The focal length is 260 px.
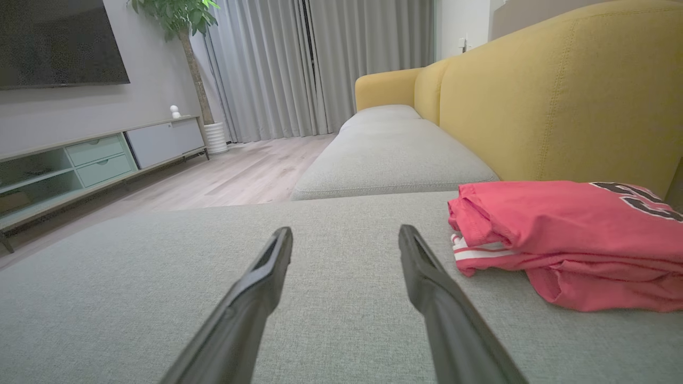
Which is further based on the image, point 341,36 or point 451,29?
point 341,36

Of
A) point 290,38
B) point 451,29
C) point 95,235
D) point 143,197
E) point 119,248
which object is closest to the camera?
point 119,248

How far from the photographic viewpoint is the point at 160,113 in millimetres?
2743

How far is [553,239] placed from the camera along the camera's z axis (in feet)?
0.729

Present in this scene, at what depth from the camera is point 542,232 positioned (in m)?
0.226

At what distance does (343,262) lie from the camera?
11.67 inches

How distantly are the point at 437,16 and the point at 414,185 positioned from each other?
3.160 m

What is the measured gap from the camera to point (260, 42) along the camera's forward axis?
3.393 meters

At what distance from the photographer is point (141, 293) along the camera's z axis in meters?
0.295

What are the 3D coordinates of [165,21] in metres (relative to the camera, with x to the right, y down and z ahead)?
(-1.865, -2.020, 2.670)

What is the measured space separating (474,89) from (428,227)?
0.787 metres

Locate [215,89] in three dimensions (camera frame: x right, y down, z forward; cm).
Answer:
(-178.7, -175.3, 368.7)

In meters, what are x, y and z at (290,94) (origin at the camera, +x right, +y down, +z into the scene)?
(-0.707, -1.629, 3.607)

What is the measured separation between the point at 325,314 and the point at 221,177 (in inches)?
88.72

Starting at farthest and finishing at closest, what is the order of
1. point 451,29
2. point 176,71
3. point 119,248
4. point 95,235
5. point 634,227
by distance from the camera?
point 176,71, point 451,29, point 95,235, point 119,248, point 634,227

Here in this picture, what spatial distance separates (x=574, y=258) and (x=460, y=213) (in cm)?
10.2

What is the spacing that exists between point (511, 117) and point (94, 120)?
288.7cm

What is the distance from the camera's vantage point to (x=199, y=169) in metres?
2.628

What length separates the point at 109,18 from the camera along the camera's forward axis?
2200 millimetres

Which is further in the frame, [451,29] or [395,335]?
[451,29]

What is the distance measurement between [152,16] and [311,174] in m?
3.319

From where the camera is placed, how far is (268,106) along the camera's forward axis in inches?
146.49

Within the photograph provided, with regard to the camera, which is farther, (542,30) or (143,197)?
(143,197)
